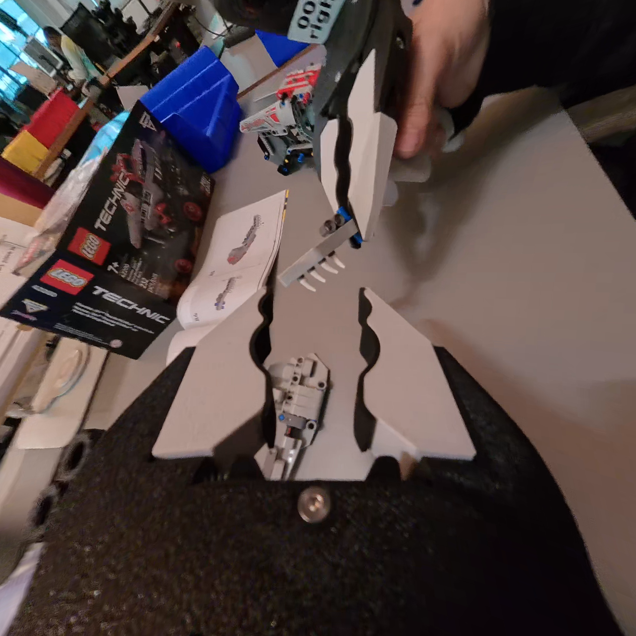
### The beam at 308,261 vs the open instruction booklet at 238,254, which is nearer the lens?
I'd say the beam.

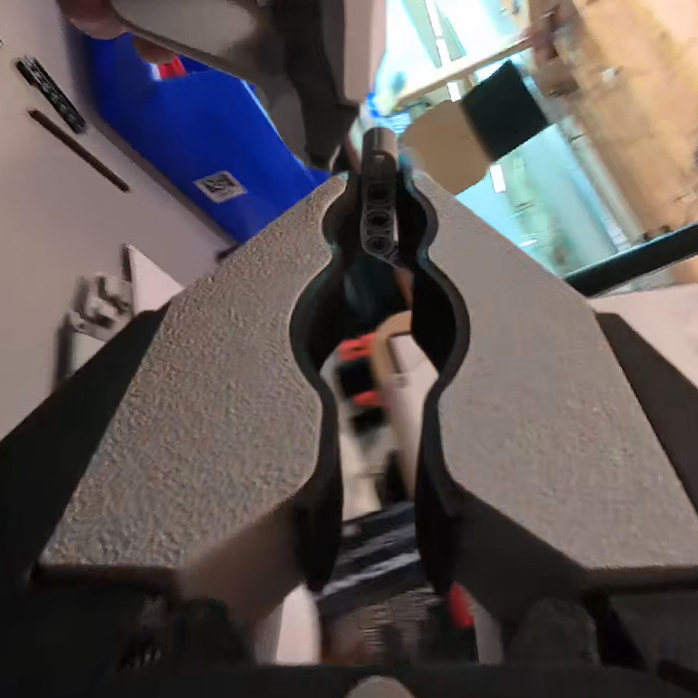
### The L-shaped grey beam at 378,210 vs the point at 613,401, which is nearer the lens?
I'd say the point at 613,401.

